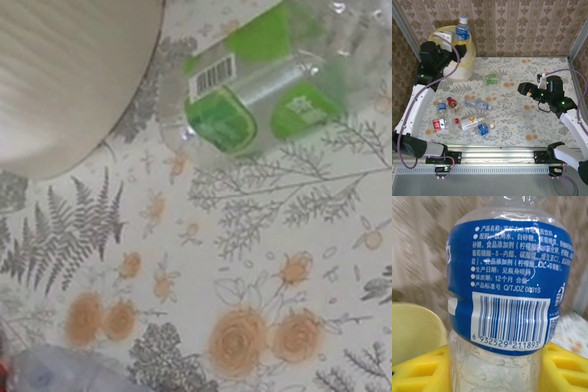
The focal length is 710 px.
<question>What's the depth of the green-label bottle at (297, 73) in this frame?</question>
<answer>Roughly 37.0 centimetres</answer>
<question>So how far away from us is the point at (355, 114) in this picture?</question>
<answer>Roughly 40.5 centimetres</answer>
<question>In this image, is the point at (152, 343) over 30 centimetres away from the camera? Answer yes or no.</question>
<answer>Yes</answer>
